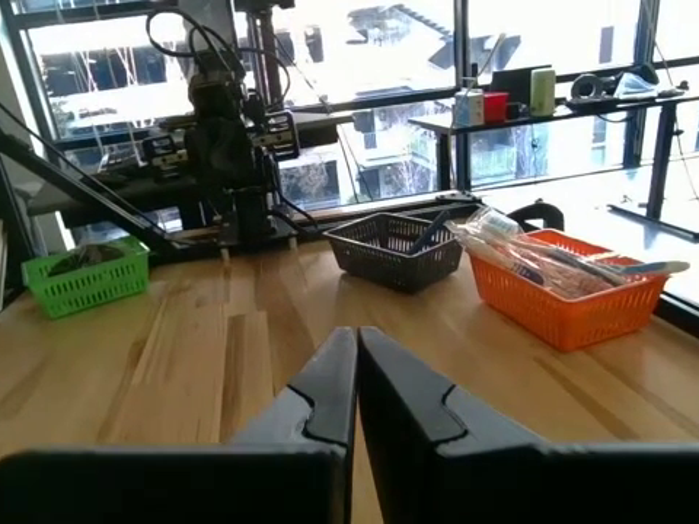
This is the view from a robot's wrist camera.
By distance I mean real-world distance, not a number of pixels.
Going straight from the point at (529, 122) to the point at (414, 96) covers 149 cm.
Between the point at (166, 294) and the point at (529, 122), the one more in the foreground is the point at (166, 294).
The point at (41, 106) and the point at (166, 294) sit about 344 cm from each other.
Looking through the camera, the point at (220, 127) is about 55 cm away.
From the point at (685, 363) to the point at (590, 98) it is 274 cm.
Measured from the camera, the point at (414, 96) sits behind the point at (590, 98) by 108 cm.
Looking through the camera, the point at (41, 106) is about 320 cm away.
The distance from the camera to the point at (685, 363) is 40 cm.
